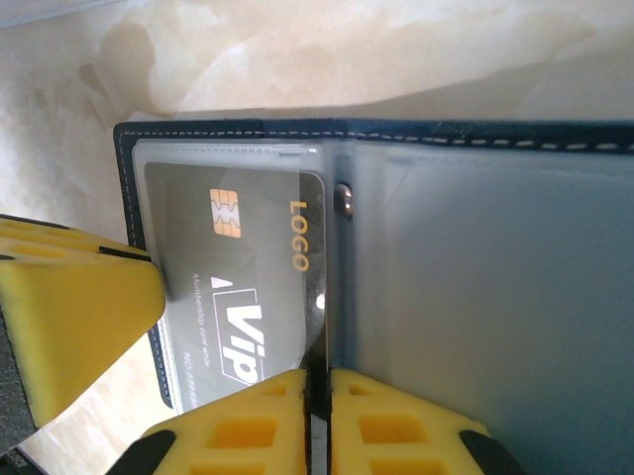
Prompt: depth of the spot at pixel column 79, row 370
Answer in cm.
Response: about 8.5 centimeters

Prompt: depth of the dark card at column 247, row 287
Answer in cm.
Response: about 9.4 centimeters

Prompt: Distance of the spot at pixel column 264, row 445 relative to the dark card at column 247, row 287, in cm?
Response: about 3.6 centimeters

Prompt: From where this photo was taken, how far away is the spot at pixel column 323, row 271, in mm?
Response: about 82 millimeters

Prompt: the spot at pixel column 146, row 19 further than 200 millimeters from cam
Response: nope

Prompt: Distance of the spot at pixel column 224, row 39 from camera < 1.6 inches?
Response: nope

